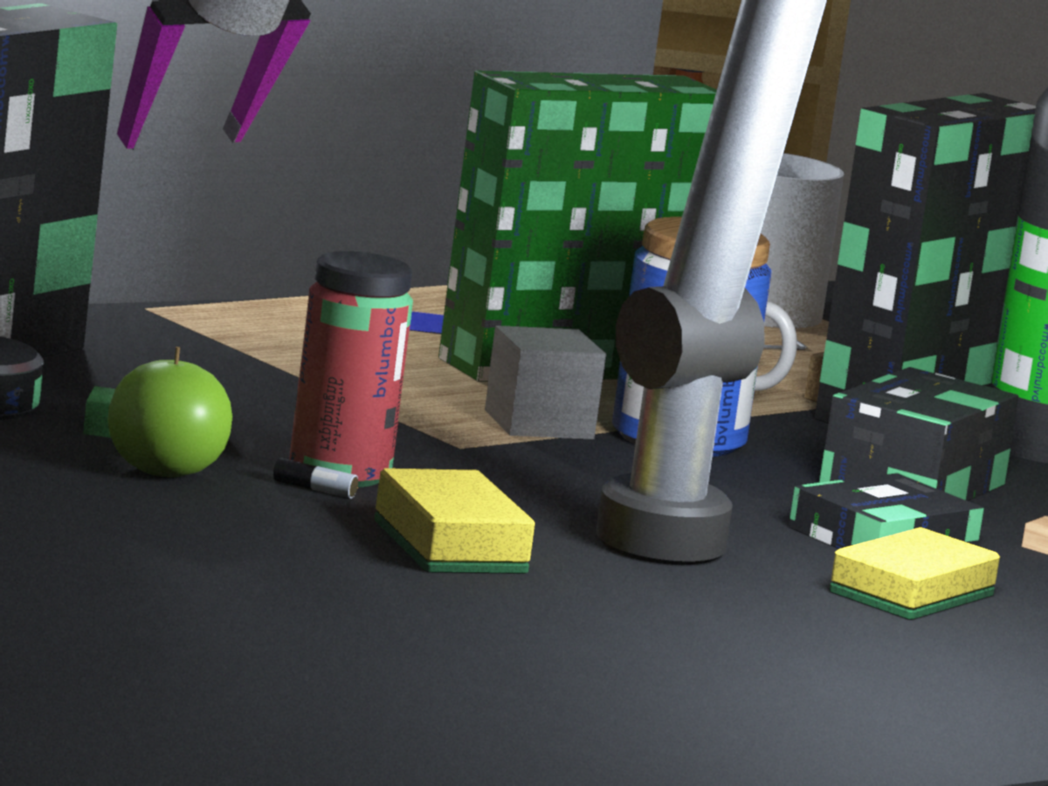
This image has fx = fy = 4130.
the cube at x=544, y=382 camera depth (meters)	2.65
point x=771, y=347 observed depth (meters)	2.96
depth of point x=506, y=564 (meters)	2.36
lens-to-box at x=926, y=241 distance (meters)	2.72
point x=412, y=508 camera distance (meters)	2.37
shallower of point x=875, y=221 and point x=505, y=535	point x=505, y=535
